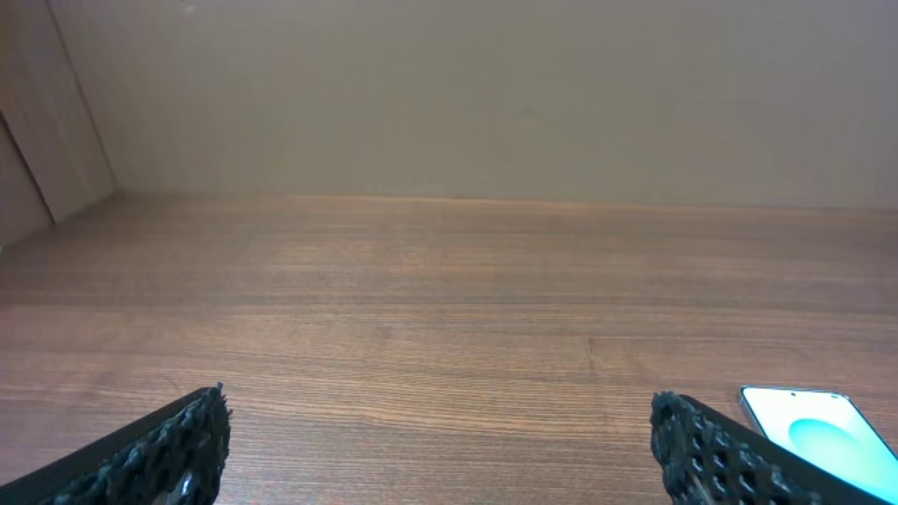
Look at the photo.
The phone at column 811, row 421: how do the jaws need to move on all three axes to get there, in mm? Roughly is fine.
236 to the right, 155 down, 145 forward

